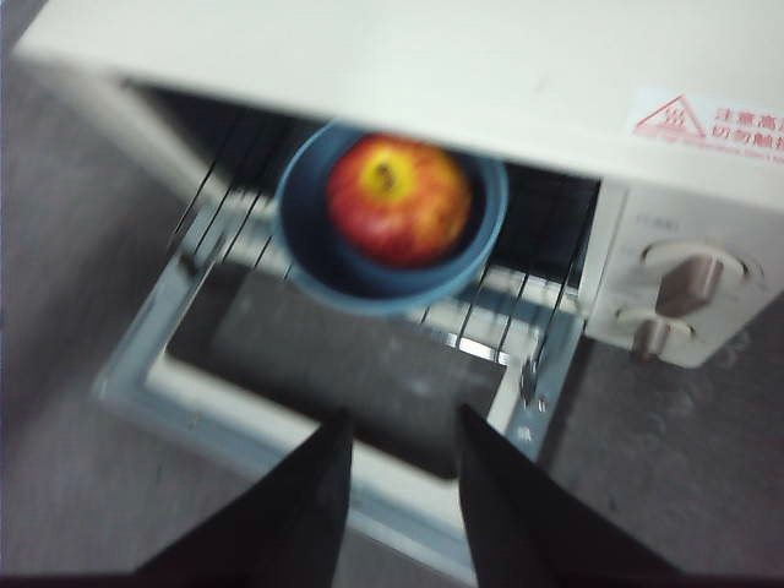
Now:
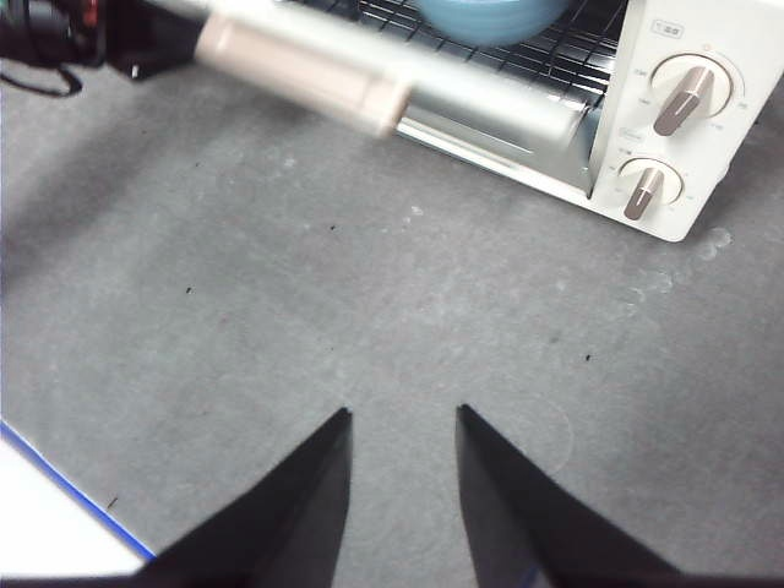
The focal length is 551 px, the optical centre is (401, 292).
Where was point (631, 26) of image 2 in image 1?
[610, 215]
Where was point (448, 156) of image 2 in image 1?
hidden
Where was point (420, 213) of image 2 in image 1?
[399, 349]
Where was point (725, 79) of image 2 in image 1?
[736, 264]
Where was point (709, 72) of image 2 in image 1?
[718, 261]
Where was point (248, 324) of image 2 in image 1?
hidden
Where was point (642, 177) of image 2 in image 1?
[643, 325]
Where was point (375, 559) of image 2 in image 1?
out of view
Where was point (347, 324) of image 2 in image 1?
hidden
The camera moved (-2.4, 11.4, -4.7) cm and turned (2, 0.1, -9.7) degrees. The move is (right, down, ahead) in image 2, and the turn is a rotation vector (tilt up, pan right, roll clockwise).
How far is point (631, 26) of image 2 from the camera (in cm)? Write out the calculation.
Same point in image 1: (610, 215)
Lens distortion: small
Without the rotation = (610, 215) rotated by (-2, -0.1, 9.7) degrees = (617, 270)
Shift in y = 270 - 26 = 244 px
Pixels from centre = 270 - 292 = -22 px
Depth = (focal length × move down - pixels from centre × move ahead) / shift = (551 × 11.4 - (-22) × (-4.7)) / 244 = (6281.4 - 103.4) / 244 = 6178 / 244 = 25.3 cm
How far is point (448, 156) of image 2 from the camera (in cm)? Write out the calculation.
Same point in image 1: hidden, so can't triangulate
Depth by eye ≈ 45.4 cm
